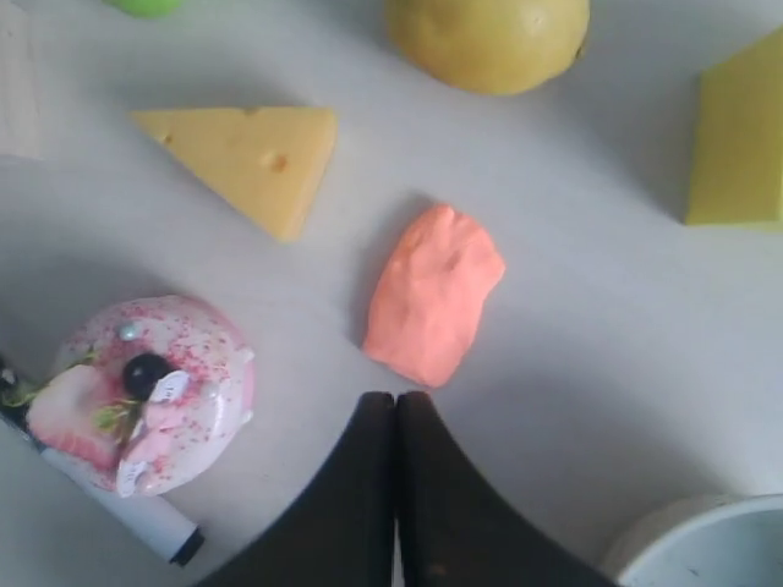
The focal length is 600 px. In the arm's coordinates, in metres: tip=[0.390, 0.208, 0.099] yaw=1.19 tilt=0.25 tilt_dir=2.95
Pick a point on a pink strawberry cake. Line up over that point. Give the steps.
Pink strawberry cake: at (148, 396)
Where the gripper would land: (403, 318)
Error right in the image ≈ -0.086 m
Error up in the image ≈ -0.022 m
Image right, in the arm's axes = (cos(yaw), sin(yaw)) = (cos(1.19), sin(1.19)) = (0.372, 0.928)
Image up, in the arm's axes = (-sin(yaw), cos(yaw)) = (-0.928, 0.372)
Move = error right × image right + error up × image up = -0.086 × (0.372, 0.928) + (-0.022) × (-0.928, 0.372) = (-0.012, -0.088) m
Target = tip + move = (0.390, 0.208) + (-0.012, -0.088) = (0.378, 0.120) m
Length of the move = √((-0.012)² + (-0.088)²) = 0.089 m
Lined up before moving (within 0.02 m)? 0.089 ≥ 0.02, so no
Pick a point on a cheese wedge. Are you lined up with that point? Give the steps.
Cheese wedge: at (264, 158)
Where the gripper would land: (403, 318)
Error right in the image ≈ -0.053 m
Error up in the image ≈ 0.061 m
Image right, in the arm's axes = (cos(yaw), sin(yaw)) = (cos(1.19), sin(1.19)) = (0.372, 0.928)
Image up, in the arm's axes = (-sin(yaw), cos(yaw)) = (-0.928, 0.372)
Move = error right × image right + error up × image up = -0.053 × (0.372, 0.928) + 0.061 × (-0.928, 0.372) = (-0.076, -0.026) m
Target = tip + move = (0.390, 0.208) + (-0.076, -0.026) = (0.314, 0.182) m
Length of the move = √((-0.076)² + (-0.026)²) = 0.080 m
Lined up (within 0.02 m)? 0.080 ≥ 0.02, so no
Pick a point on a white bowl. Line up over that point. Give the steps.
White bowl: at (716, 541)
Where the gripper would land: (403, 318)
Error right in the image ≈ 0.124 m
Error up in the image ≈ -0.082 m
Image right, in the arm's axes = (cos(yaw), sin(yaw)) = (cos(1.19), sin(1.19)) = (0.372, 0.928)
Image up, in the arm's axes = (-sin(yaw), cos(yaw)) = (-0.928, 0.372)
Move = error right × image right + error up × image up = 0.124 × (0.372, 0.928) + (-0.082) × (-0.928, 0.372) = (0.122, 0.085) m
Target = tip + move = (0.390, 0.208) + (0.122, 0.085) = (0.512, 0.293) m
Length of the move = √(0.122² + 0.085²) = 0.149 m
Lined up before moving (within 0.02 m)? 0.149 ≥ 0.02, so no
